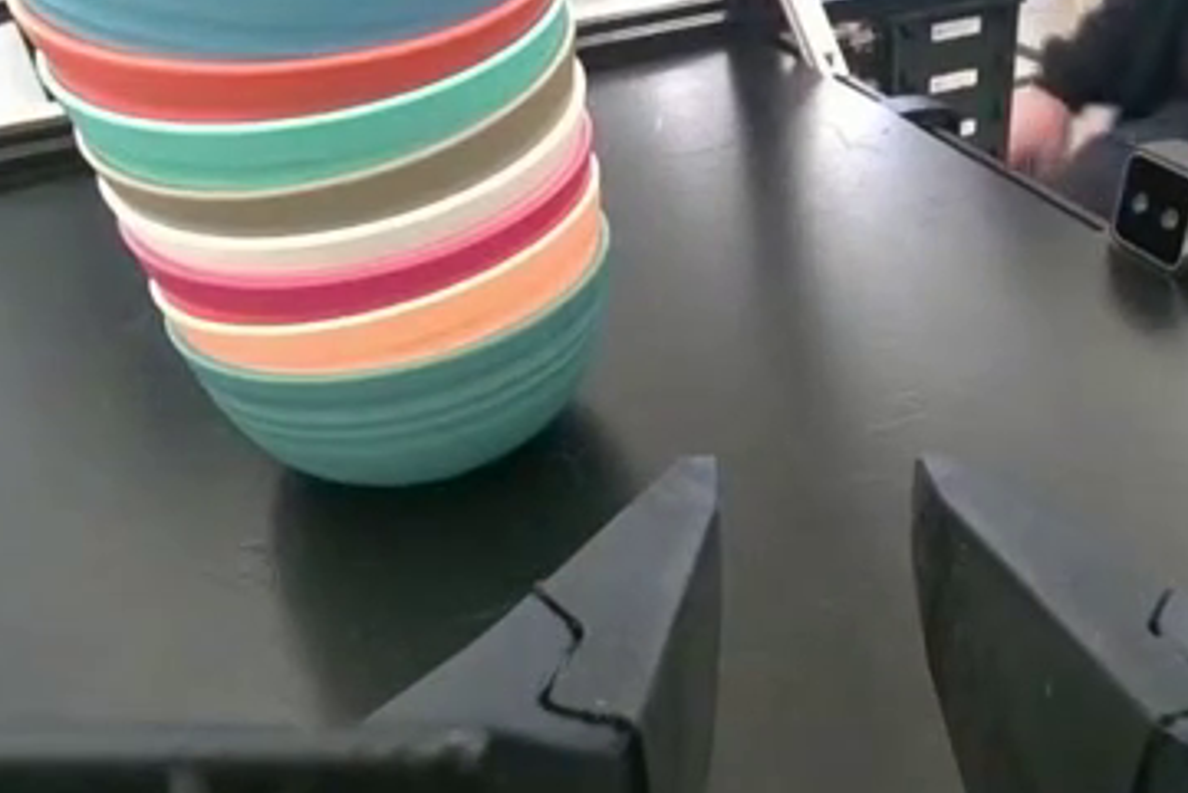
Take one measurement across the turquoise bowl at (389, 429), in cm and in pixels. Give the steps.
Actual size ~ 11.9 cm
Edges: (235, 423), (593, 349)
Size in pixels = sqrt((593 - 235)**2 + (423 - 349)**2) = 366 px
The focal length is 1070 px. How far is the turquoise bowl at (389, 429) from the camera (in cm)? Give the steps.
Depth = focal length * actual size / size in pixels = 1070 * 11.9 / 366 = 34.8 cm
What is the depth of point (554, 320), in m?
0.347
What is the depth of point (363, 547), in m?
0.351
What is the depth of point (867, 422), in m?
0.388
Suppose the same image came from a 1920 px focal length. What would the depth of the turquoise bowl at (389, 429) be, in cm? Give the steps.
Depth = focal length * actual size / size in pixels = 1920 * 11.9 / 366 = 62.4 cm
